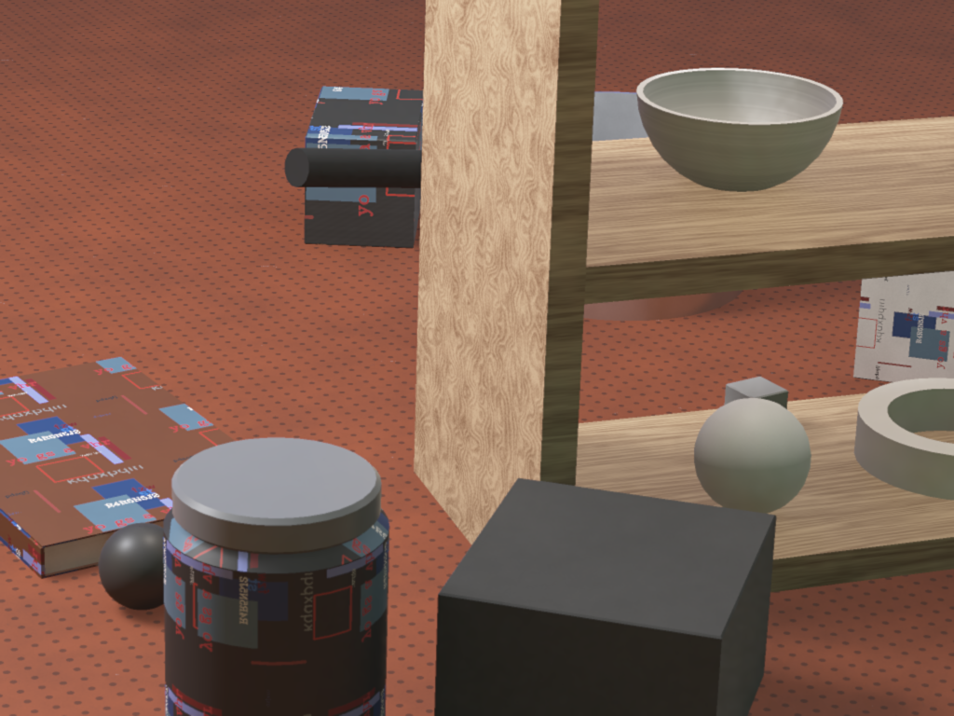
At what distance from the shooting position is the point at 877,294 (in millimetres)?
1505

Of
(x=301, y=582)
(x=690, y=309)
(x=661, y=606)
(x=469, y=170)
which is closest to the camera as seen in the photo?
(x=301, y=582)

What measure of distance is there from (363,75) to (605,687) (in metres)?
1.096

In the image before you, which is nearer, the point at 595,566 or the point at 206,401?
the point at 595,566

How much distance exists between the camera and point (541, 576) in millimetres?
1092

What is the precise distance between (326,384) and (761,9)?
3.176 feet

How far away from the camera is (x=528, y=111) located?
46.06 inches

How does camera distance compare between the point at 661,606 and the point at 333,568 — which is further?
the point at 661,606

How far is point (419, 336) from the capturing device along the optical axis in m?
1.352

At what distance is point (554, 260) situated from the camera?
3.815ft

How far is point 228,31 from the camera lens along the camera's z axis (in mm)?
2214

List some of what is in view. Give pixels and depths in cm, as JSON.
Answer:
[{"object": "ball", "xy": [134, 566], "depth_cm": 120.3}, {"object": "bowl", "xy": [732, 143], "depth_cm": 124.3}]

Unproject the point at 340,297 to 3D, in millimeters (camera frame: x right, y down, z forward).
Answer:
(-83, -36, 1623)

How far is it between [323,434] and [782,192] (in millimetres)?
295

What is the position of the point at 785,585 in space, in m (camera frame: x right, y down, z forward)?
(0.146, 0.108, 1.265)

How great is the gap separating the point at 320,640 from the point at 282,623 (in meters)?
0.017

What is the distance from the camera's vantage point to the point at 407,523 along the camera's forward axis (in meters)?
1.323

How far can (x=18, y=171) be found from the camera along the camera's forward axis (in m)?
1.839
